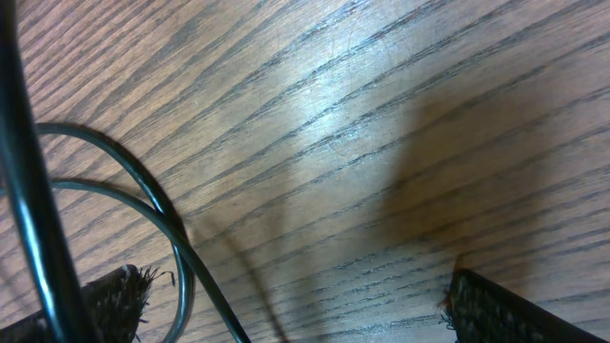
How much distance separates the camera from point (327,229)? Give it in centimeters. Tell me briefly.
Its depth is about 10.7 centimeters.
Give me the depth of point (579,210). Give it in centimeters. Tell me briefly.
8.5 centimeters.
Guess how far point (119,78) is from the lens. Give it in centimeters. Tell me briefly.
It's about 11.7 centimeters away.
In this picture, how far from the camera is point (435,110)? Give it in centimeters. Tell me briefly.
I'd say 9.0 centimeters.
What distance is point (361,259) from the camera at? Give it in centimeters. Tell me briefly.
10.5 centimeters or so.
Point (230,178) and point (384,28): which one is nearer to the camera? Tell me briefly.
Point (384,28), I think.
